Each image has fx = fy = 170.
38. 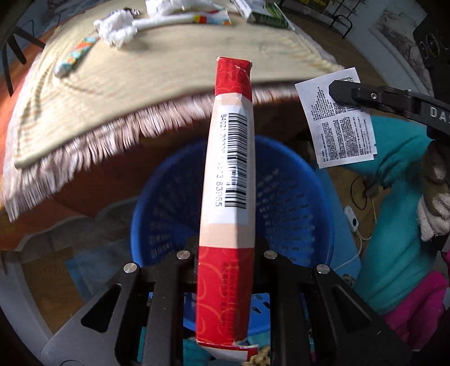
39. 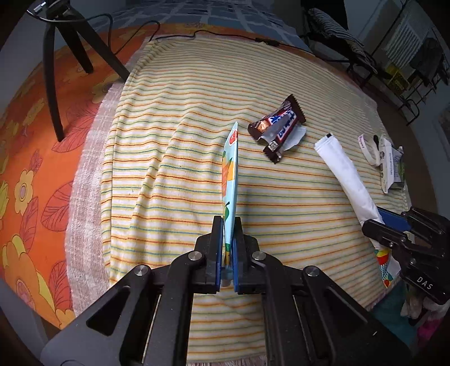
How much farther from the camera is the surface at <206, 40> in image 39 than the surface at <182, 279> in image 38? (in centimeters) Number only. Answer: 18.0
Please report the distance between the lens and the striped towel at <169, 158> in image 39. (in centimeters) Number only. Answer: 15.0
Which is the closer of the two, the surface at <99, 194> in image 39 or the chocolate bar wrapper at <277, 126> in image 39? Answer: surface at <99, 194> in image 39
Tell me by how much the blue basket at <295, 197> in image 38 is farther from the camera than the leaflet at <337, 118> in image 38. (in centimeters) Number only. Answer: 13.8
